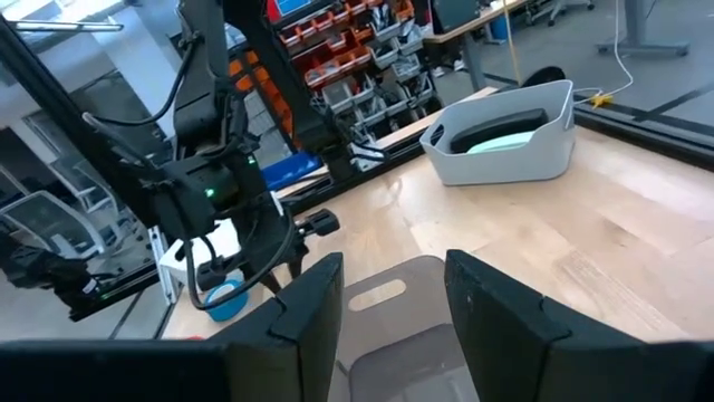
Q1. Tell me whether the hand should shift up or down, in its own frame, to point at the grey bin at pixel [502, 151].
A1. Down.

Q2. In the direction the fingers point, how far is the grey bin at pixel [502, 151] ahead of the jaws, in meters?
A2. 0.371m.

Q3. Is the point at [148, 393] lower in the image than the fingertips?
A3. Yes.

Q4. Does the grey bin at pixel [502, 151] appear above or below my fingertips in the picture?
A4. Above.

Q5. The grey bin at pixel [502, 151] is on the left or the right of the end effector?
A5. Right.

